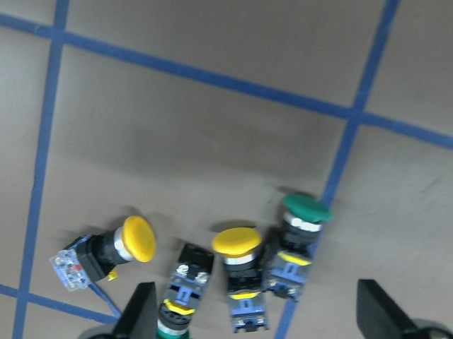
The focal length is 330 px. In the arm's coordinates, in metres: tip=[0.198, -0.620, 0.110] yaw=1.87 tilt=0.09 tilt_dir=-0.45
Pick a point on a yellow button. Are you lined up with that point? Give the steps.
Yellow button: pixel (139, 239)
Going straight down, the gripper lands at: (252, 213)
Error right in the image ≈ -0.090 m
Error up in the image ≈ -0.012 m
Image right, in the arm's axes = (cos(yaw), sin(yaw)) = (cos(1.87), sin(1.87)) = (-0.295, 0.956)
Image up, in the arm's axes = (-sin(yaw), cos(yaw)) = (-0.956, -0.295)
Move = error right × image right + error up × image up = -0.090 × (-0.295, 0.956) + (-0.012) × (-0.956, -0.295) = (0.038, -0.082) m
Goal = tip + move = (0.198, -0.620) + (0.038, -0.082) = (0.236, -0.702) m
Distance to move = √(0.038² + (-0.082)²) = 0.090 m
Lined up (within 0.02 m)? 0.090 ≥ 0.02, so no
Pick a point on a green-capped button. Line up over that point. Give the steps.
Green-capped button: pixel (312, 211)
Going straight down, the gripper lands at: (252, 213)
Error right in the image ≈ 0.044 m
Error up in the image ≈ 0.013 m
Image right, in the arm's axes = (cos(yaw), sin(yaw)) = (cos(1.87), sin(1.87)) = (-0.295, 0.956)
Image up, in the arm's axes = (-sin(yaw), cos(yaw)) = (-0.956, -0.295)
Move = error right × image right + error up × image up = 0.044 × (-0.295, 0.956) + 0.013 × (-0.956, -0.295) = (-0.025, 0.038) m
Goal = tip + move = (0.198, -0.620) + (-0.025, 0.038) = (0.173, -0.582) m
Distance to move = √((-0.025)² + 0.038²) = 0.045 m
Lined up before the move (within 0.02 m)? 0.045 ≥ 0.02, so no
